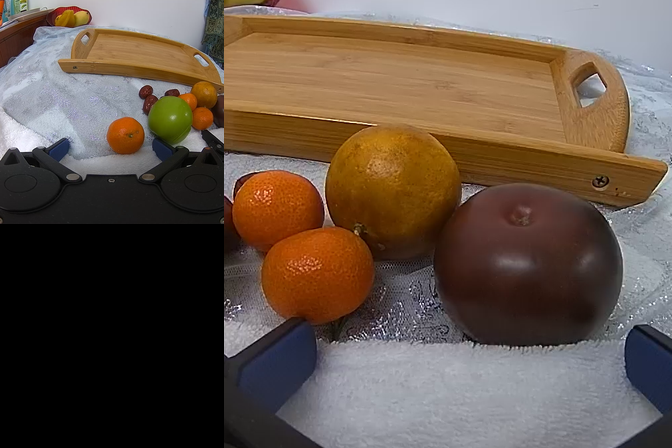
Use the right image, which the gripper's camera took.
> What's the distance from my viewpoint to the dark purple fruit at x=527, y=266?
about 15.0 centimeters
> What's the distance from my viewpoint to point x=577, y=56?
about 39.0 centimeters
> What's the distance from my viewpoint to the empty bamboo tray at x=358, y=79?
about 34.4 centimeters
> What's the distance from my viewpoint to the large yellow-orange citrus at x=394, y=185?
about 17.2 centimeters
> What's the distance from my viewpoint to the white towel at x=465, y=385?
about 13.7 centimeters
